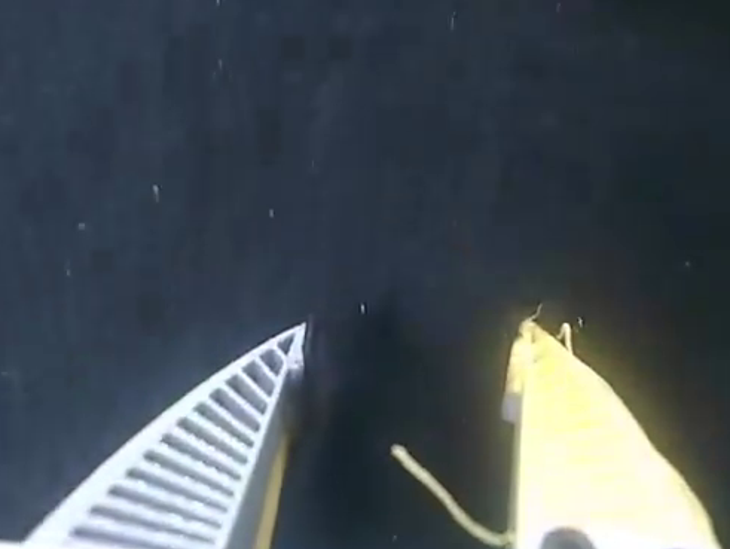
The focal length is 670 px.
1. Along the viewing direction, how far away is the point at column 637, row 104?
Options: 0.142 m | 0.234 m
0.142 m
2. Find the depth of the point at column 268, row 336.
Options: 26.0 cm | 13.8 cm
13.8 cm
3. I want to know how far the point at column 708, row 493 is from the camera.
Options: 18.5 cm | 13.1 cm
13.1 cm
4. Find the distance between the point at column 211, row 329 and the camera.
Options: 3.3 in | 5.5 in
5.5 in
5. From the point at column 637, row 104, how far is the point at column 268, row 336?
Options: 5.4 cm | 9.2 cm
9.2 cm
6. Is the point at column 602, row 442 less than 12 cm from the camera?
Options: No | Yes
Yes
